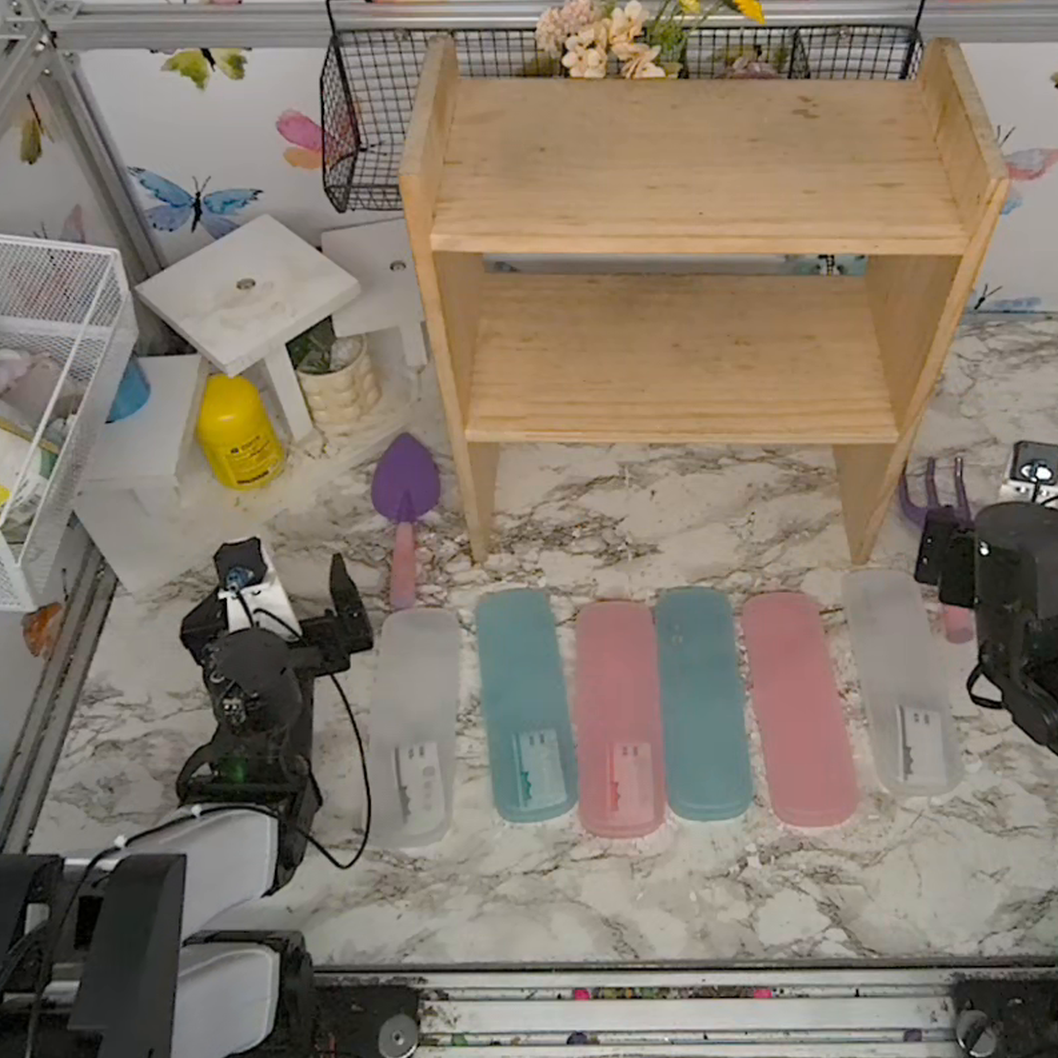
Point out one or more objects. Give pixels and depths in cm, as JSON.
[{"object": "black wire basket", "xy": [363, 88], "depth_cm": 98.7}, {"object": "yellow bottle", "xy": [238, 434], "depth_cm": 99.4}, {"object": "small potted plant", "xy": [336, 374], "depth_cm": 106.5}, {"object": "small white stool", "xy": [243, 299], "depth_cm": 94.2}, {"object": "purple toy trowel", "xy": [406, 476], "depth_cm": 109.4}]
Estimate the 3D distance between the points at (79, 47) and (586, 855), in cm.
88.4
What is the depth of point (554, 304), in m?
0.955
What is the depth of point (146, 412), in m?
0.944
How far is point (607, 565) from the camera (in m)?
1.024
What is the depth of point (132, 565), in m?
1.012
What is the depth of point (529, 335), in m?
0.929
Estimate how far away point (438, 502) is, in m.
1.079
